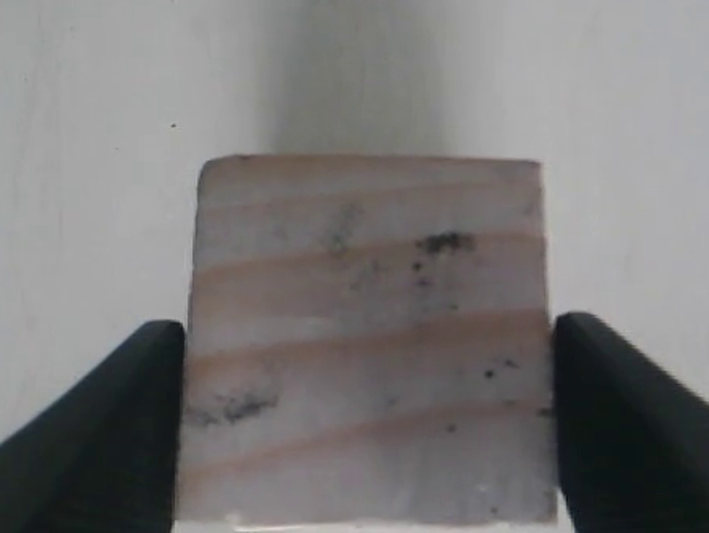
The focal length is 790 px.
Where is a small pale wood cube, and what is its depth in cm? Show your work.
Position in the image: (368, 386)
Edges: (367, 158), (367, 522)
Apparent span = 522 - 158 = 364 px
Physical span ≈ 4.7 cm
Distance from the camera = focal length * physical span / apparent span = 790 * 4.7 / 364 = 10.2 cm
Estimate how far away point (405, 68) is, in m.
0.32
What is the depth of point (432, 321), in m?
0.10
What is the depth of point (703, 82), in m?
0.32
